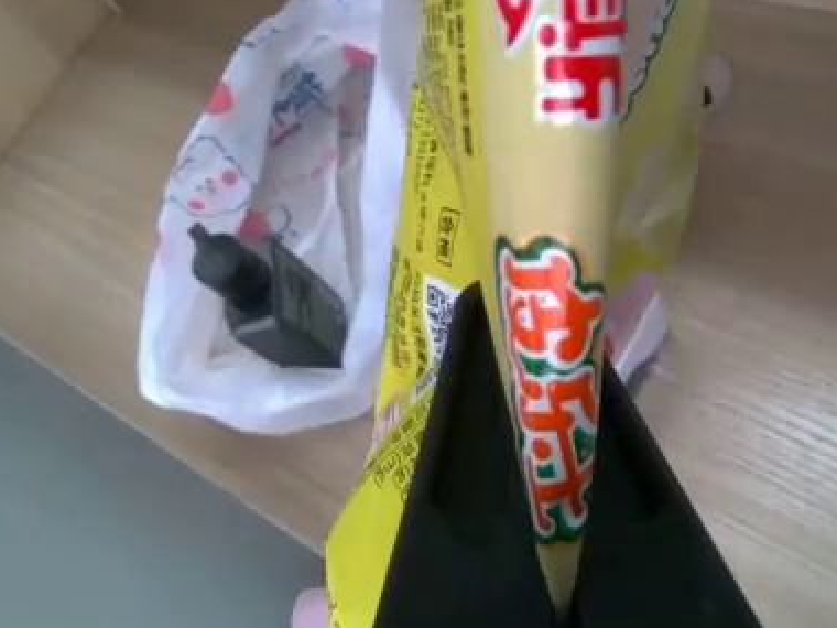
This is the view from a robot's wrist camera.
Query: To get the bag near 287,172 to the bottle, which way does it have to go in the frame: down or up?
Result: down
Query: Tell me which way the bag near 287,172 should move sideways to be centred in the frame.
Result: right
